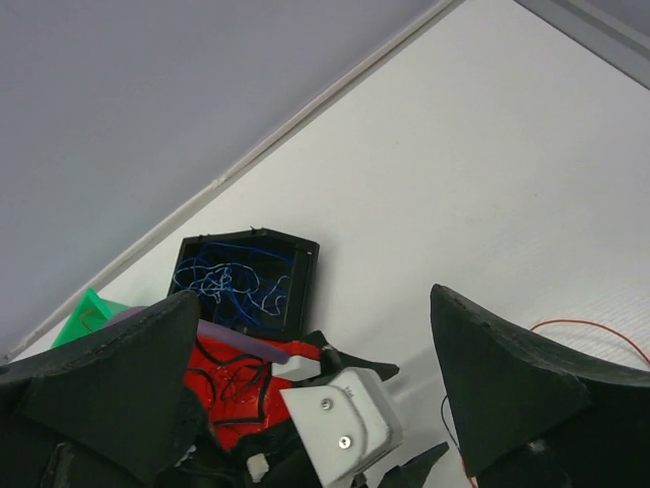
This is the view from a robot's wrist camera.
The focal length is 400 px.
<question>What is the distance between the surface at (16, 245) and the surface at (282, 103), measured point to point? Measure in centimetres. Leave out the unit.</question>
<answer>48.3</answer>
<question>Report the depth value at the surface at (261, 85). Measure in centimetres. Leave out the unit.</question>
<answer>57.8</answer>
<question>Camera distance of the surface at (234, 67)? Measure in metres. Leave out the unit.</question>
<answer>0.542</answer>
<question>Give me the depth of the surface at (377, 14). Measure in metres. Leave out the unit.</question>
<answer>0.555</answer>
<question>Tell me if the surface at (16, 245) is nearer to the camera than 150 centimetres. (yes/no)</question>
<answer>yes</answer>
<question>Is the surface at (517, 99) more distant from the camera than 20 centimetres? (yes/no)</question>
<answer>yes</answer>
